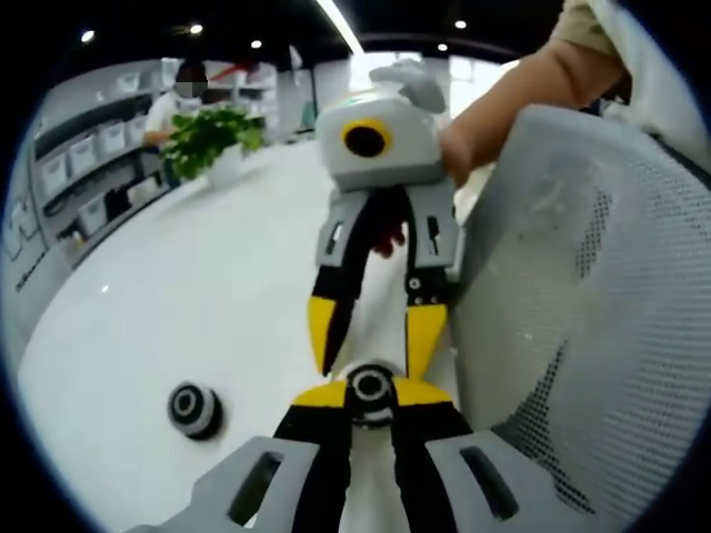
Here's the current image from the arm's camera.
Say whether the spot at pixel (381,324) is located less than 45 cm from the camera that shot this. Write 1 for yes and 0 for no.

1

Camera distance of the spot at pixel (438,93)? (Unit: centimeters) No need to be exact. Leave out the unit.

11

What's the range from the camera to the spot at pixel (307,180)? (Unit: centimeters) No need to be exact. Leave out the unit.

53

